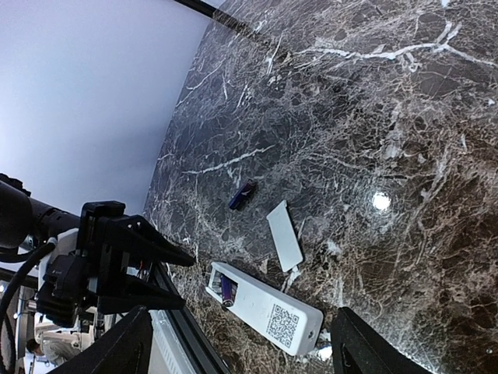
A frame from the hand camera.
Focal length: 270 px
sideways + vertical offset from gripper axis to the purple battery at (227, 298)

1.4 centimetres to the left, 11.2 centimetres down

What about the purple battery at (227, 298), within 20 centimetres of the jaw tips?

yes

